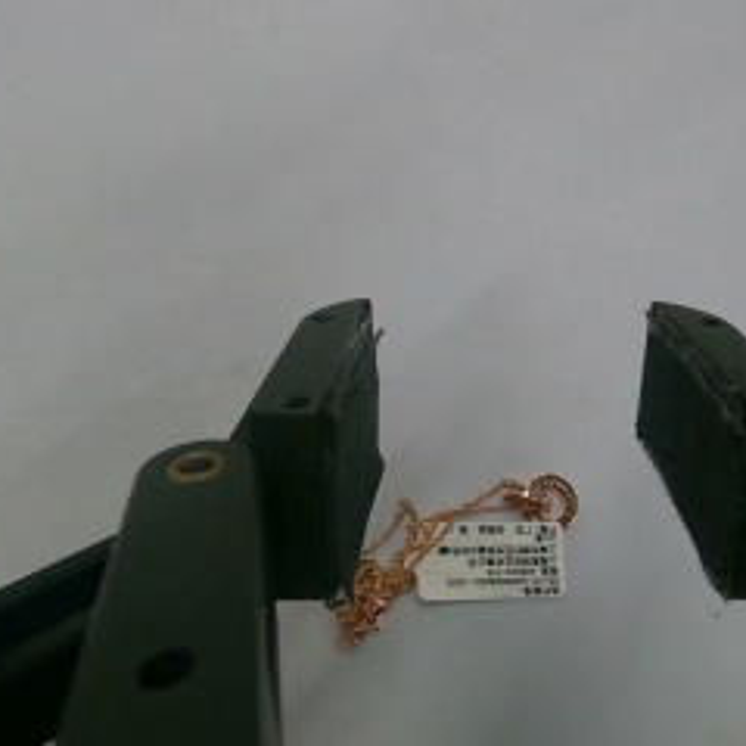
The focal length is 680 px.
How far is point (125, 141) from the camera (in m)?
0.16
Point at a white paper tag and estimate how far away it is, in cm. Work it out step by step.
Pixel: (495, 561)
Edges: (424, 561), (561, 561)
Span in the image = 561 − 424 = 137 px
Real span ≈ 2.8 cm
Depth = focal length × real span ÷ span in the image = 680 × 2.8 ÷ 137 = 13.9 cm
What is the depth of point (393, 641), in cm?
13.1
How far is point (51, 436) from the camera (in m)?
0.14
